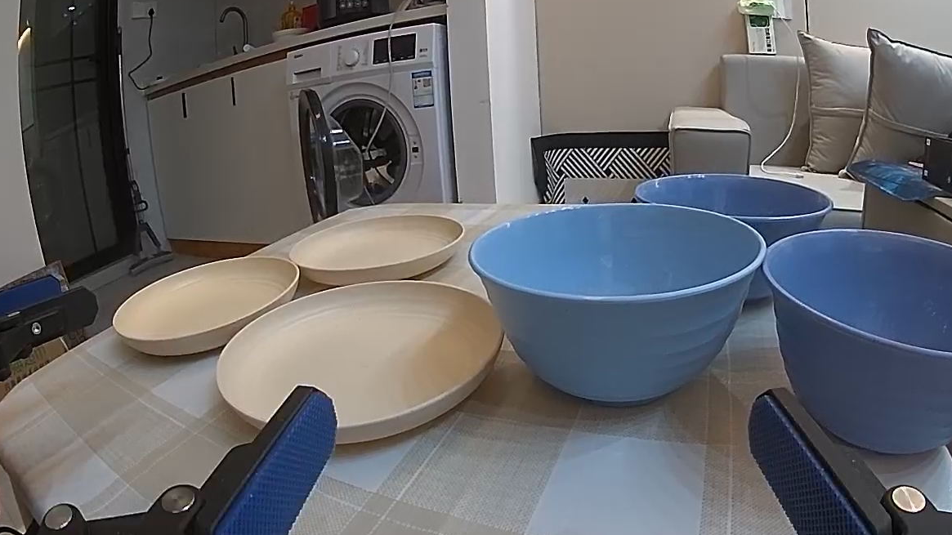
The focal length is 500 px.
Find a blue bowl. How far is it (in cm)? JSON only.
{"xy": [616, 302], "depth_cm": 20.1}
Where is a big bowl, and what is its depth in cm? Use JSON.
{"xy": [730, 192], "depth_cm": 45.5}
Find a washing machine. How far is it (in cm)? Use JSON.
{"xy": [380, 85], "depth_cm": 142.5}
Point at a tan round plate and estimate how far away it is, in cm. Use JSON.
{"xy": [398, 354], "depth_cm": 32.2}
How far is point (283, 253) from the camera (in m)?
0.56
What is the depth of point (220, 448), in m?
0.23
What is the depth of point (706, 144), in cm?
104.6
